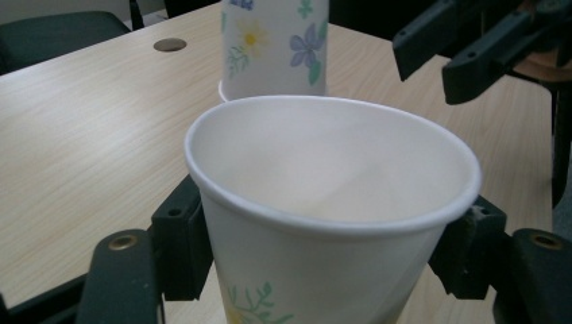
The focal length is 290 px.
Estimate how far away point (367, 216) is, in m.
0.091
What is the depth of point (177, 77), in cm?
38.6
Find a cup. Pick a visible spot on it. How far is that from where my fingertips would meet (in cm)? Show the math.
Where the fingertips would meet: at (311, 181), depth ≈ 11.4 cm
Cup: at (274, 30), depth ≈ 14.3 cm
Forward = object depth - fingertip depth = 14.3 - 11.4 = 2.9 cm
Right of the fingertips ≈ -1.5 cm
Down from the fingertips ≈ -7.2 cm
Straight-line distance = sqrt(forward^2 + right^2 + down^2) = sqrt(2.9^2 + (-1.5)^2 + (-7.2)^2) = 7.9 cm
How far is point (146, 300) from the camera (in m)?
0.050
